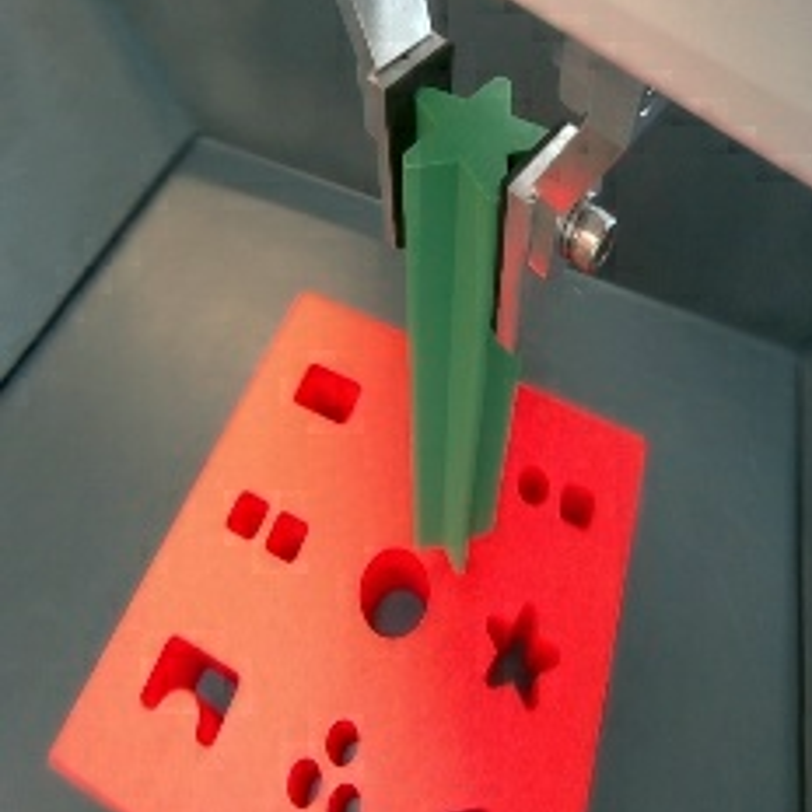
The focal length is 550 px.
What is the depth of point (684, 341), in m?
0.412
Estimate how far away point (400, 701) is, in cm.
25.5
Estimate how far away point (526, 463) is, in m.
0.310
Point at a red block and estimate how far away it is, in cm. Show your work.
Pixel: (264, 670)
Edge pixels: (169, 534), (599, 720)
Apparent size = √((599 − 169)² + (720 − 534)²) = 469 px
Physical size ≈ 22.8 cm
Distance = focal length × physical size ÷ apparent size = 550 × 22.8 ÷ 469 = 26.7 cm
